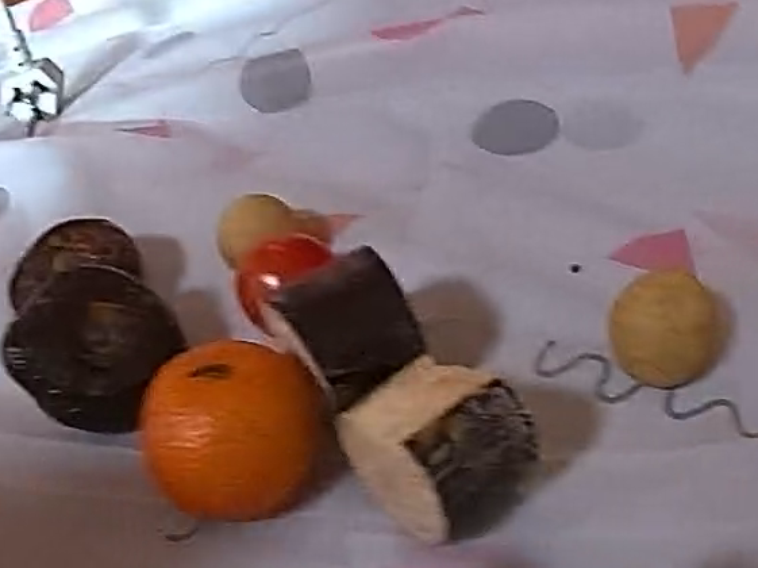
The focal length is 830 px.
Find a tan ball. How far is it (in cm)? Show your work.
Position in the image: (662, 322)
Opposite edges: (608, 329), (724, 329)
Size in pixels = 724 - 608 = 116 px
Physical size ≈ 2.7 cm
Distance from the camera = focal length · physical size / size in pixels = 830 · 2.7 / 116 = 19.3 cm
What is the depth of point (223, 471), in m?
0.163
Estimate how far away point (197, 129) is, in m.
0.313
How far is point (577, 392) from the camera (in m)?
0.195
